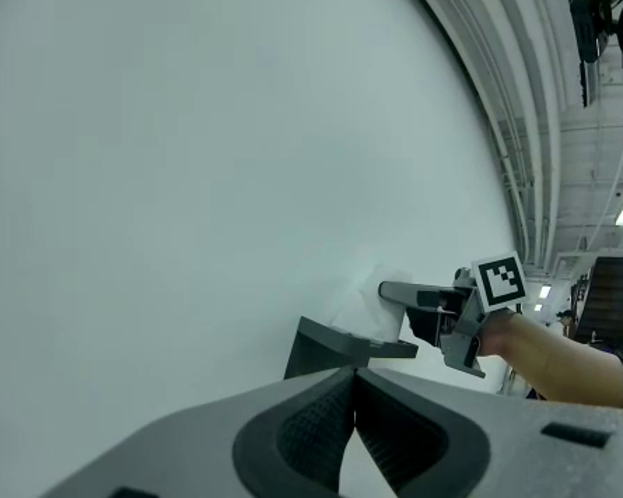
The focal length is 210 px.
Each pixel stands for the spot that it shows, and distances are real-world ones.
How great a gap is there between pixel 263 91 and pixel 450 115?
787 millimetres

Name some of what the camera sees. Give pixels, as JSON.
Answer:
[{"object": "holder", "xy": [333, 350]}]

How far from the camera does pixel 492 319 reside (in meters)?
0.191

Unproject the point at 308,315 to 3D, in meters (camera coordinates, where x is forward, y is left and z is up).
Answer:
(0.278, 0.005, -0.090)

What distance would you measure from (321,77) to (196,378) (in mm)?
451

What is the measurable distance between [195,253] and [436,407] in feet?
0.745

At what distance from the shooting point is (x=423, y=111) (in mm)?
506

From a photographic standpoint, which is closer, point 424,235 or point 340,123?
point 340,123

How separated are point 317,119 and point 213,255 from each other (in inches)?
9.43

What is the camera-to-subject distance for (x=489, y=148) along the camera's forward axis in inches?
44.74

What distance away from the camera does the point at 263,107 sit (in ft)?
0.819

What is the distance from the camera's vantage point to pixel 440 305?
0.717ft

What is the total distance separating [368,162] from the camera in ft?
1.171

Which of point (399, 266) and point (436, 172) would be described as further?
point (436, 172)

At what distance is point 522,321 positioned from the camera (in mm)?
170

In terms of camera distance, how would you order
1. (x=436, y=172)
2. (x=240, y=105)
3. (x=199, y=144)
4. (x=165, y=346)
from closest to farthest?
(x=165, y=346), (x=199, y=144), (x=240, y=105), (x=436, y=172)

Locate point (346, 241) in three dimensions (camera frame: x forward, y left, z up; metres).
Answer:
(0.322, -0.053, 0.012)

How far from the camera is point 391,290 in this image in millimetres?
250
